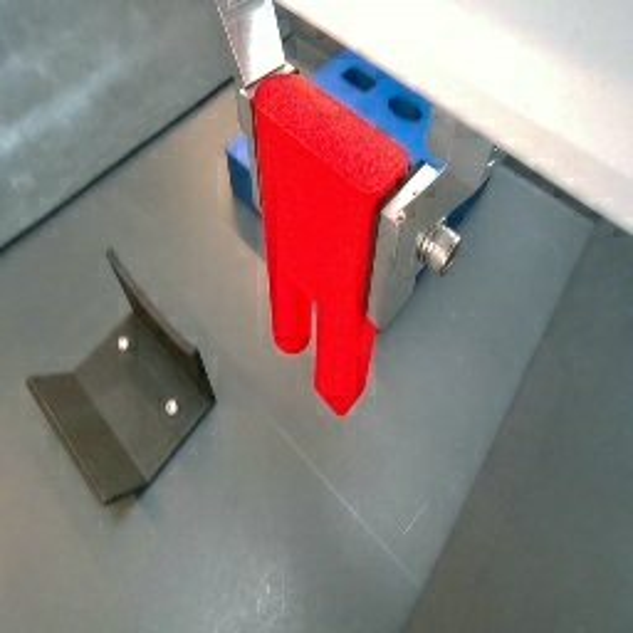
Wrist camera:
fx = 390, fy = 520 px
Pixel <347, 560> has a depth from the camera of twelve inches.
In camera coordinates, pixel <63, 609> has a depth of eleven inches.
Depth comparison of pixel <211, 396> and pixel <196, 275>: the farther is pixel <196, 275>.
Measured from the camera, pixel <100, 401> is fourteen inches away.
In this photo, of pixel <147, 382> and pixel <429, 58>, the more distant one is pixel <147, 382>.
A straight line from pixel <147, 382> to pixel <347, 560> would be eight inches long.
